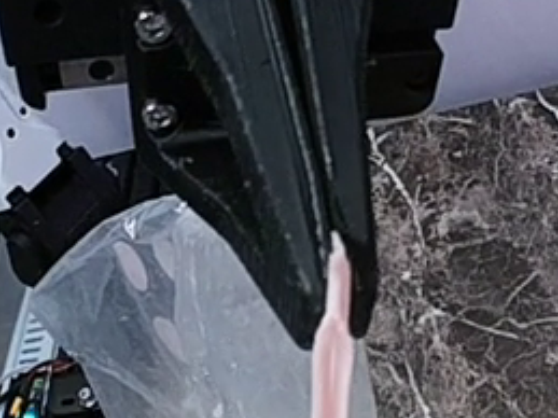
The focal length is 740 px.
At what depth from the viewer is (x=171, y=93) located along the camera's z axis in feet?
0.454

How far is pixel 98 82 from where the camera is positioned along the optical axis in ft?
0.552

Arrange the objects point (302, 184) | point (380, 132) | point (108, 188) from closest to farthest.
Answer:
point (302, 184), point (108, 188), point (380, 132)

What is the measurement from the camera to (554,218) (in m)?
0.531

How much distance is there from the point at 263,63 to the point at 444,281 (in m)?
0.438

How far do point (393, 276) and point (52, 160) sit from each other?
25.4cm

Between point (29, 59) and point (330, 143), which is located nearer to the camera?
point (330, 143)

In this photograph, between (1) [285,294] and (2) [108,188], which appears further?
(2) [108,188]

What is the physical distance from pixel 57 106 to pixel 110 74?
0.567 metres

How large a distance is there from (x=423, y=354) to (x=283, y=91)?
0.403 meters

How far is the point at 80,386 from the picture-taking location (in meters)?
0.519

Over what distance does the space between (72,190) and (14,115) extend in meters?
0.063

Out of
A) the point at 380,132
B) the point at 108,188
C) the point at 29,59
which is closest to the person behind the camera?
the point at 29,59

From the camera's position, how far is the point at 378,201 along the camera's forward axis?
0.596m

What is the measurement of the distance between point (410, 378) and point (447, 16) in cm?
34.4

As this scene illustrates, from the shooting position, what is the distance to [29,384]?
53.9cm

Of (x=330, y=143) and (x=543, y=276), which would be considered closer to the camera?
(x=330, y=143)

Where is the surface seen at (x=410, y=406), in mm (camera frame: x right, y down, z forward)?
(82, 125, 451)

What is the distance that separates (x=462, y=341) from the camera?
476mm

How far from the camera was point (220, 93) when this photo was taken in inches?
4.13

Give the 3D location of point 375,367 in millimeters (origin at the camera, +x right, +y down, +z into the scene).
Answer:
(63, 105, 480)

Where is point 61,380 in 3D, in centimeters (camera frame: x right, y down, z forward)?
(-16.3, 12.9, 52.9)

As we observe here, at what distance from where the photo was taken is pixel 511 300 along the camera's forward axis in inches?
19.25
